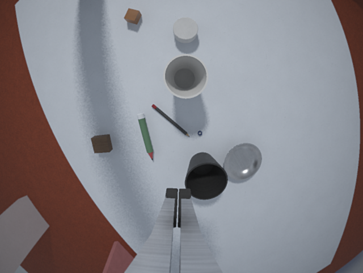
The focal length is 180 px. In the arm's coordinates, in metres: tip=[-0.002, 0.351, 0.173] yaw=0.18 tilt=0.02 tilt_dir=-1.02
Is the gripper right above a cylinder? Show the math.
Cylinder: at (185, 29)
Spot straight below the gripper: (179, 128)
Error right in the image ≈ 0.005 m
Error up in the image ≈ 0.212 m
Image right, in the arm's axes = (cos(yaw), sin(yaw)) = (cos(0.18), sin(0.18)) = (0.984, 0.179)
Image up, in the arm's axes = (-sin(yaw), cos(yaw)) = (-0.179, 0.984)
Move = error right · image right + error up · image up = 0.005 · (0.984, 0.179) + 0.212 · (-0.179, 0.984) = (-0.033, 0.210) m
Goal = tip + move = (-0.002, 0.351) + (-0.033, 0.210) = (-0.035, 0.561) m
Length of the move = √((-0.033)² + 0.210²) = 0.213 m
Lined up (within 0.02 m)? 0.213 ≥ 0.02, so no
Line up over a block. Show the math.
Block: at (101, 144)
Spot straight below the gripper: (179, 128)
Error right in the image ≈ -0.183 m
Error up in the image ≈ -0.037 m
Image right, in the arm's axes = (cos(yaw), sin(yaw)) = (cos(0.18), sin(0.18)) = (0.984, 0.179)
Image up, in the arm's axes = (-sin(yaw), cos(yaw)) = (-0.179, 0.984)
Move = error right · image right + error up · image up = -0.183 · (0.984, 0.179) + (-0.037) · (-0.179, 0.984) = (-0.173, -0.069) m
Goal = tip + move = (-0.002, 0.351) + (-0.173, -0.069) = (-0.175, 0.282) m
Length of the move = √((-0.173)² + (-0.069)²) = 0.186 m
Lined up to begin with (within 0.02 m)? 0.186 ≥ 0.02, so no
